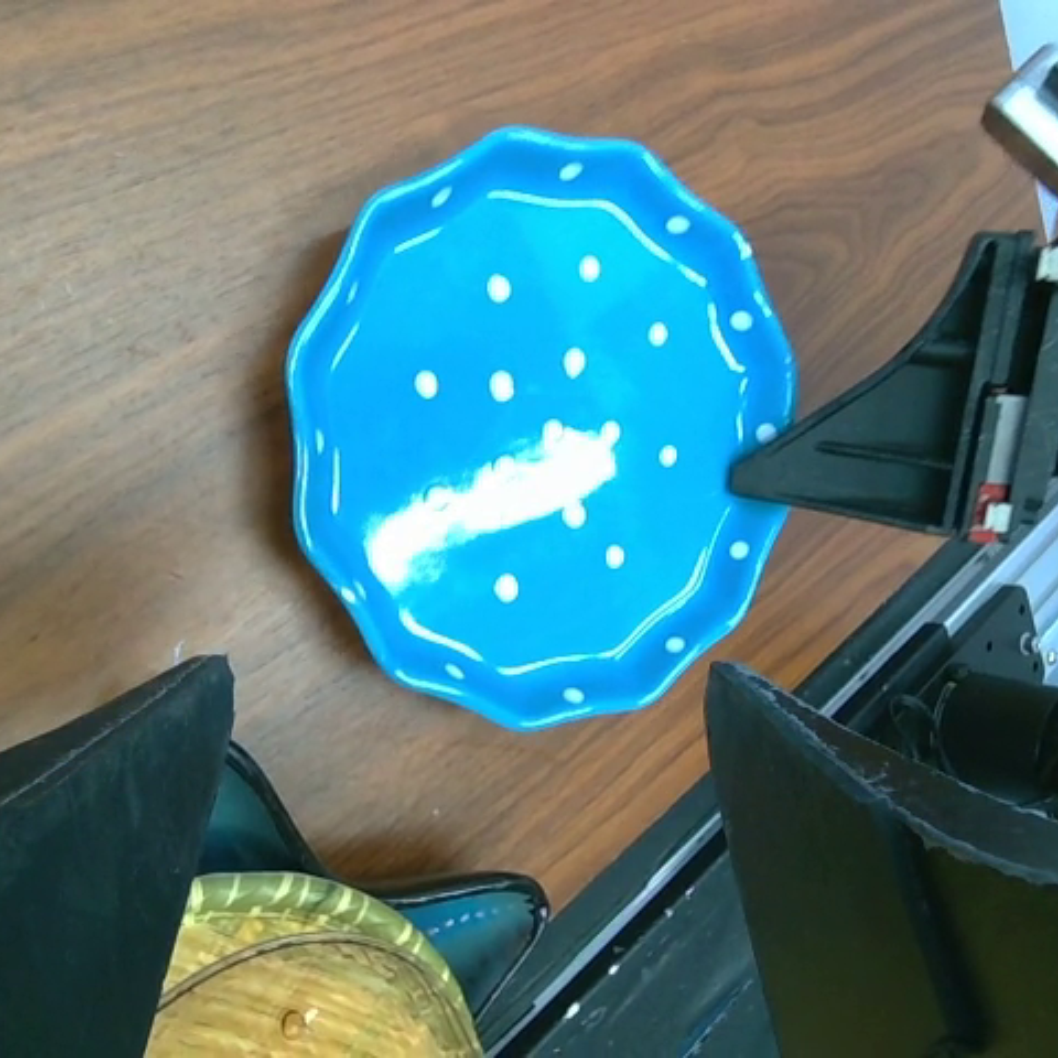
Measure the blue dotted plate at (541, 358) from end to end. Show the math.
Physical size ≈ 19.0 cm
Endpoints: (512, 726), (559, 137)
Apparent size = √((559 − 512)² + (726 − 137)²) = 591 px
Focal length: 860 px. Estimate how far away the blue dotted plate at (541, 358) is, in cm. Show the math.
Depth = focal length × physical size ÷ apparent size = 860 × 19.0 ÷ 591 = 27.6 cm
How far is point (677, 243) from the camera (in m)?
0.309
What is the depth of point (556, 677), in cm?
30.6
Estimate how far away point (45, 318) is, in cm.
22.8
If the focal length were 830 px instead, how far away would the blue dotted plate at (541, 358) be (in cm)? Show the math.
Depth = focal length × physical size ÷ apparent size = 830 × 19.0 ÷ 591 = 26.7 cm
